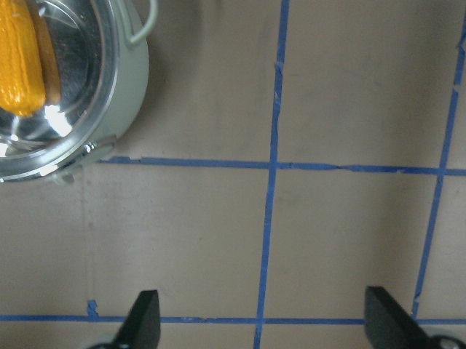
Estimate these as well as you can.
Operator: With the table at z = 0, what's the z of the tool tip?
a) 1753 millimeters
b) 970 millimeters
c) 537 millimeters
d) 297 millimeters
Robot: d)
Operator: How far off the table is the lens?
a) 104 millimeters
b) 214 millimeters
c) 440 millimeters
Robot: c)
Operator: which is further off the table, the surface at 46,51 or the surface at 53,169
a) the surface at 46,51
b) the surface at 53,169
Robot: b)
